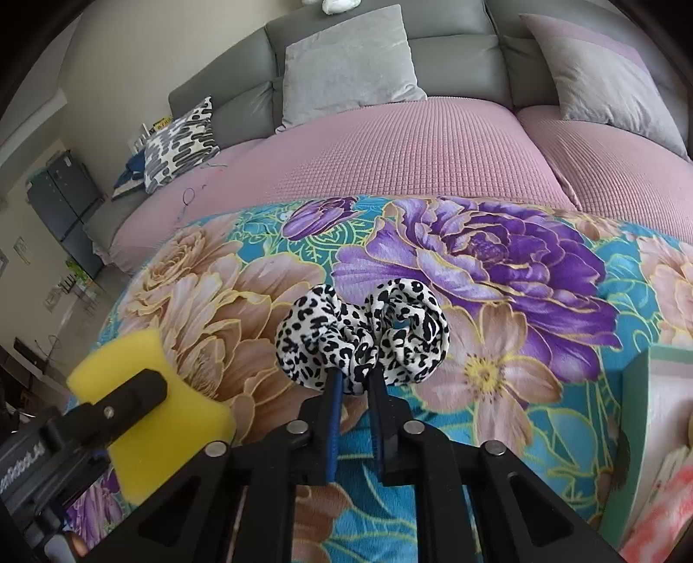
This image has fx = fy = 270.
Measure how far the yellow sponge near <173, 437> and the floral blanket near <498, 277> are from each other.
21 centimeters.

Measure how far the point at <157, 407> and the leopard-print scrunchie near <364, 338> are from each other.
12 centimeters.

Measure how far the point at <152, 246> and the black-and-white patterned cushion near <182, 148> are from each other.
48 centimeters.

